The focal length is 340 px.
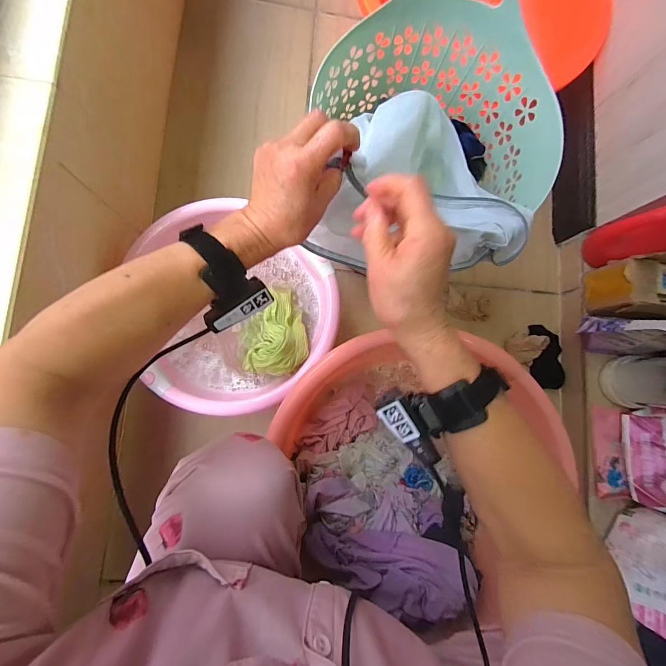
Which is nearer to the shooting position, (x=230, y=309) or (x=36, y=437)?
(x=36, y=437)

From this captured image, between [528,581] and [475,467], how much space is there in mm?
84

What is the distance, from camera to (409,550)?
49.0 centimetres

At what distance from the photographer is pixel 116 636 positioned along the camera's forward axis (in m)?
0.19

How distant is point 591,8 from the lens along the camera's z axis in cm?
67.3

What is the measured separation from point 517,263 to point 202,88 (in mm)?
767

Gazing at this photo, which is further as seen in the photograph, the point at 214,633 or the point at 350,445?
the point at 350,445

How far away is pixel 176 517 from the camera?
31.0 cm

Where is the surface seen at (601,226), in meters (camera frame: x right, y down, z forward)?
(0.528, -0.209, 0.666)

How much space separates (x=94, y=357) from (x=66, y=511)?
3.78 inches

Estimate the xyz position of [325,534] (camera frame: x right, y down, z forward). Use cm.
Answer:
(-1.1, 30.3, 51.0)

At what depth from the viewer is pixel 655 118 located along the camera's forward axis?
1.915 feet

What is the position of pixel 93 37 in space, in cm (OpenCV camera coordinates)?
(-31.3, -38.7, 44.3)

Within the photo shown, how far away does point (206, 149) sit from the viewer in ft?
2.36

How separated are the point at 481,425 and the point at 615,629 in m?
0.14

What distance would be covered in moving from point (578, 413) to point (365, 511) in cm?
49.2

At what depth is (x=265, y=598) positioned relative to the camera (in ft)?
0.82

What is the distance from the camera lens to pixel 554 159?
47.4cm

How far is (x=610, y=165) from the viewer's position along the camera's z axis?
66.3 centimetres

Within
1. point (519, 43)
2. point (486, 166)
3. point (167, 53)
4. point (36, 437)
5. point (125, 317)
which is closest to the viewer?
point (36, 437)

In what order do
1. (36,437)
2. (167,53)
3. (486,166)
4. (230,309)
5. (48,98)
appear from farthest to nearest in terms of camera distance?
(167,53)
(486,166)
(48,98)
(230,309)
(36,437)

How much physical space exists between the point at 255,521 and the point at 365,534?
0.914ft

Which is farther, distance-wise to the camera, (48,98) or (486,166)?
(486,166)
